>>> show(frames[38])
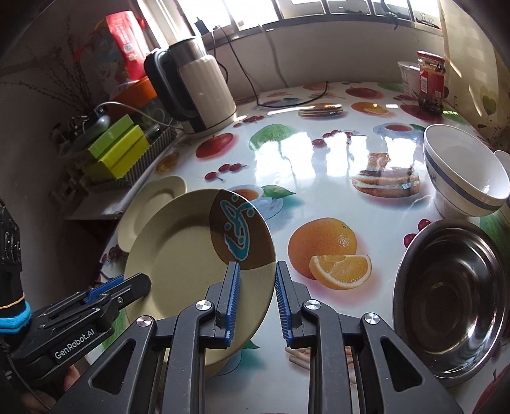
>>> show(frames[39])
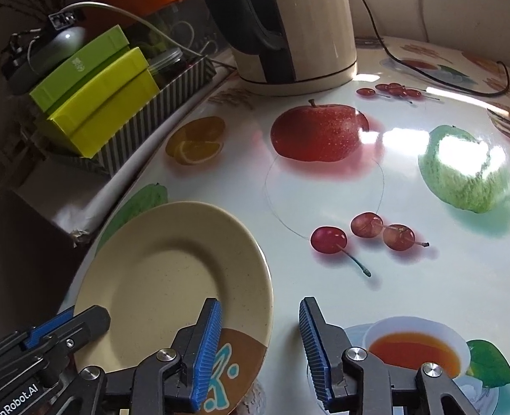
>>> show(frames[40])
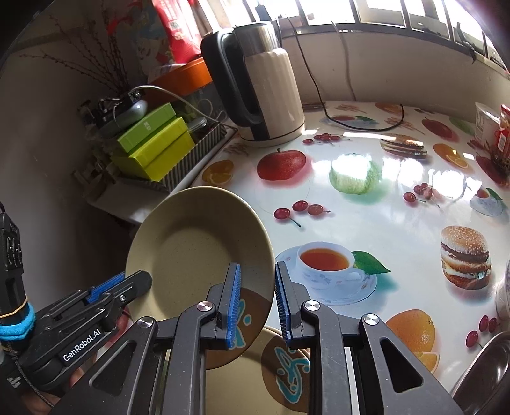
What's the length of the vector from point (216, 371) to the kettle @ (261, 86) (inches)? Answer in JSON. {"estimate_in": 15.2}
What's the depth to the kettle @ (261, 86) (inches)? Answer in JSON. {"estimate_in": 10.6}
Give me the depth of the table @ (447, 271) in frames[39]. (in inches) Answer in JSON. {"estimate_in": 4.3}
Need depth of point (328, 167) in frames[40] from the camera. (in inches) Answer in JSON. {"estimate_in": 10.6}
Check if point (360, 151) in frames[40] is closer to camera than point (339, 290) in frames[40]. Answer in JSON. {"estimate": false}
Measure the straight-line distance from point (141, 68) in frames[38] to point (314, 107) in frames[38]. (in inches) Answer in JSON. {"estimate_in": 21.3}
